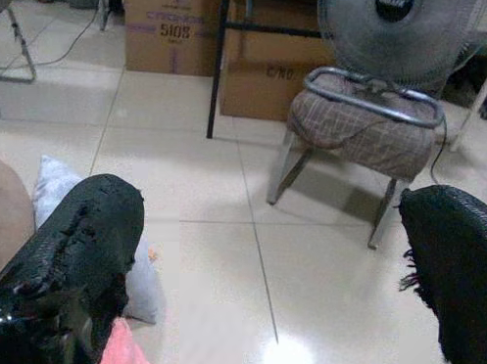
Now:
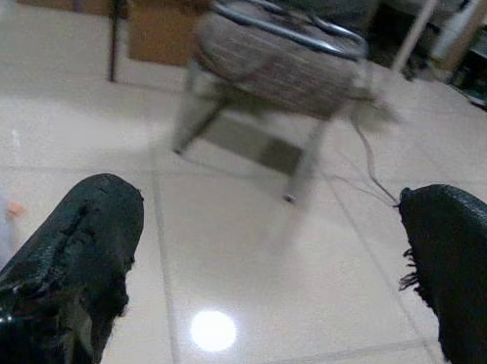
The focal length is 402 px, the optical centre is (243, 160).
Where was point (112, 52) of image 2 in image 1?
[211, 114]
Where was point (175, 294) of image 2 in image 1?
[281, 332]
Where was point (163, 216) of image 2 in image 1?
[264, 263]
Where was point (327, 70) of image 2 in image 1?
[408, 140]
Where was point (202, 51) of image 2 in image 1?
[297, 124]
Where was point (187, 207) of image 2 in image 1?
[284, 255]
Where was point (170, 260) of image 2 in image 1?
[274, 303]
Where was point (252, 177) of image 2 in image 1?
[337, 226]
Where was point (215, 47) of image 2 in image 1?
[308, 121]
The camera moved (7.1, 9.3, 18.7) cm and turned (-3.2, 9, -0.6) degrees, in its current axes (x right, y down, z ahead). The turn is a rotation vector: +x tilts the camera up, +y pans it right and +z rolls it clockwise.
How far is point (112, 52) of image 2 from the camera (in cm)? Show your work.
Match in image 1: (211, 114)
Lens distortion: small
Corrected for the turn = (211, 114) rotated by (3.2, -9, 0.6) degrees = (146, 89)
Shift in y = 89 - 52 = 37 px
Pixels from centre = 89 - 160 = -71 px
Depth = (focal length · move down - pixels from centre · move ahead) / shift = (402 · 9.3 - (-71) · 18.7) / 37 = (3738.6 - (-1327.7)) / 37 = 5066.3 / 37 = 136.9 cm
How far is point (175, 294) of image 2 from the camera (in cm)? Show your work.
Match in image 1: (281, 332)
Lens distortion: small
Corrected for the turn = (281, 332) rotated by (3.2, -9, 0.6) degrees = (216, 306)
Shift in x = 216 - 175 = 41 px
Pixels from centre = 216 - 243 = -27 px
Depth = (focal length · move right - pixels from centre · move ahead) / shift = (402 · 7.1 - (-27) · 18.7) / 41 = (2854.2 - (-504.9)) / 41 = 3359.1 / 41 = 81.9 cm
